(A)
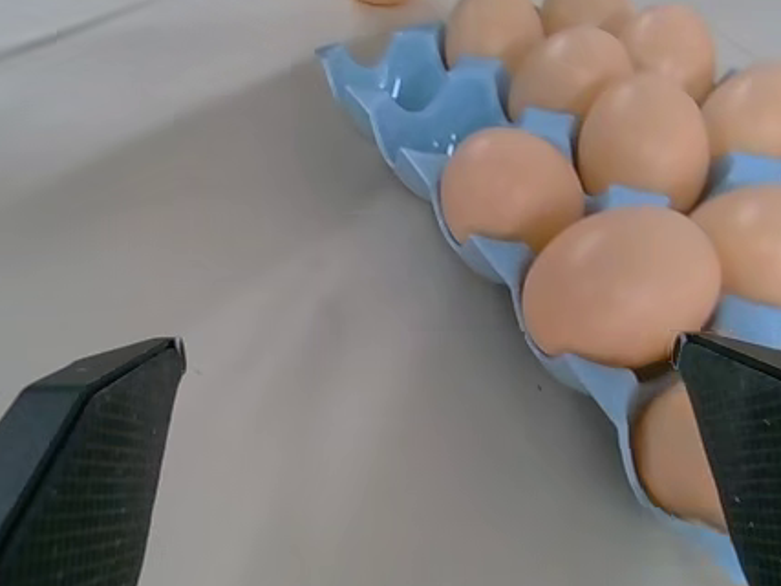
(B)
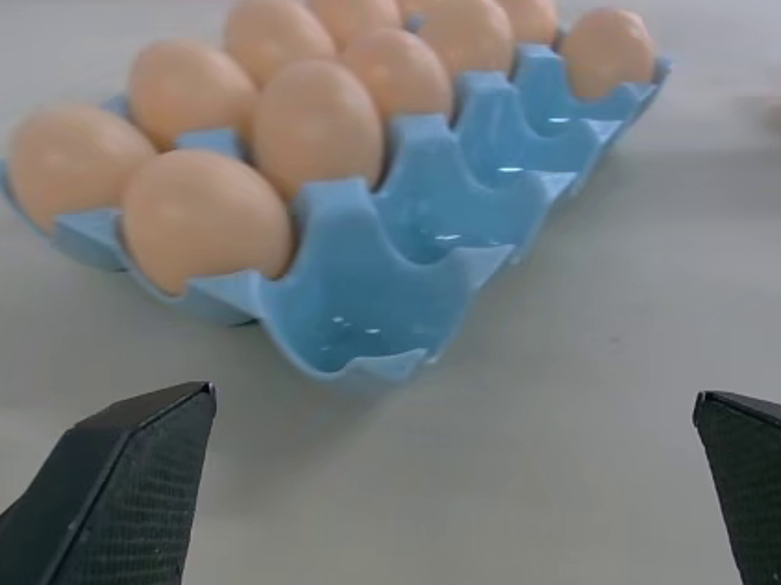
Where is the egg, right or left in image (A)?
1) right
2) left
1) right
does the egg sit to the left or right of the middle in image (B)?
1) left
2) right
1) left
